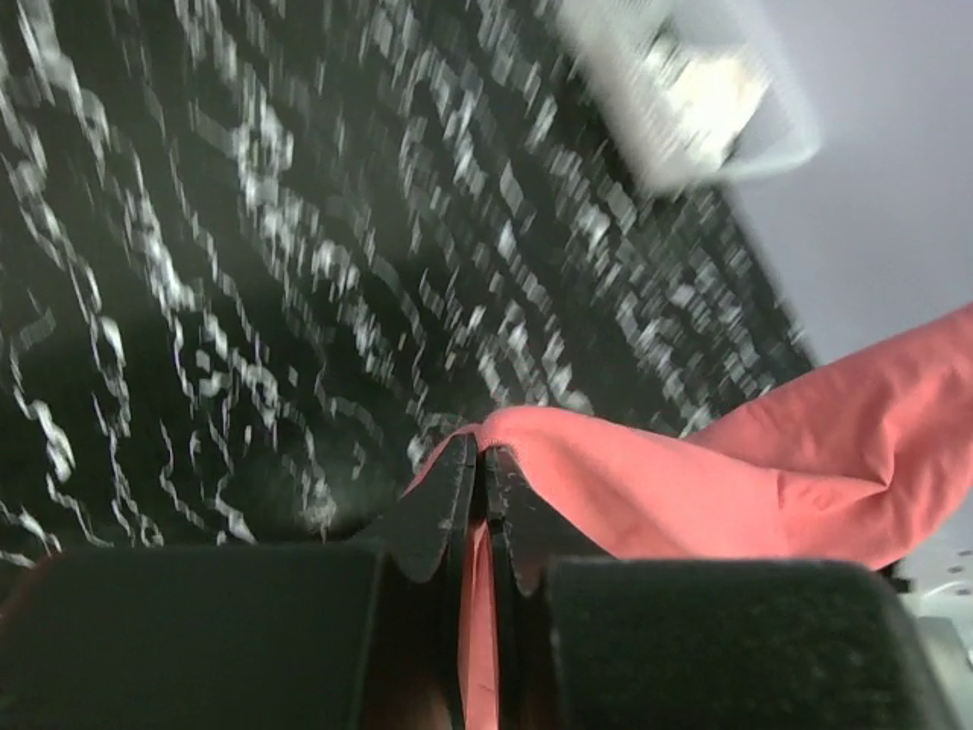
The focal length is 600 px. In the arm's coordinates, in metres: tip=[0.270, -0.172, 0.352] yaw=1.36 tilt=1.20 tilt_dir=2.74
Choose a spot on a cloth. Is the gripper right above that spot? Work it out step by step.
Cloth: pixel (843, 464)
Spot straight below the gripper: (286, 512)
Error right in the picture ≈ 0.220 m
Error up in the picture ≈ 0.015 m
Picture right, in the arm's axes = (cos(yaw), sin(yaw)) = (cos(1.36), sin(1.36)) = (0.209, 0.978)
Picture up, in the arm's axes = (-sin(yaw), cos(yaw)) = (-0.978, 0.209)
Move = error right × picture right + error up × picture up = 0.220 × (0.209, 0.978) + 0.015 × (-0.978, 0.209) = (0.031, 0.218) m
New position = tip + move = (0.270, -0.172) + (0.031, 0.218) = (0.301, 0.046) m
Length of the move = √(0.031² + 0.218²) = 0.220 m
Lined up (within 0.02 m)? 0.220 ≥ 0.02, so no
